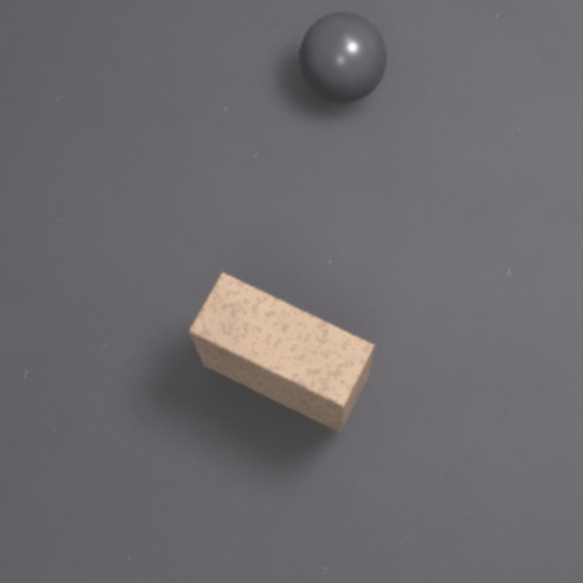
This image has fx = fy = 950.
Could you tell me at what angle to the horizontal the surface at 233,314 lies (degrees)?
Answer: 0
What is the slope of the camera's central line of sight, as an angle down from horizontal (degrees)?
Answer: 71
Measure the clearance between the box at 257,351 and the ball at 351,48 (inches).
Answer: 5.8
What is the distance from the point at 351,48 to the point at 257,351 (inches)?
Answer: 8.1
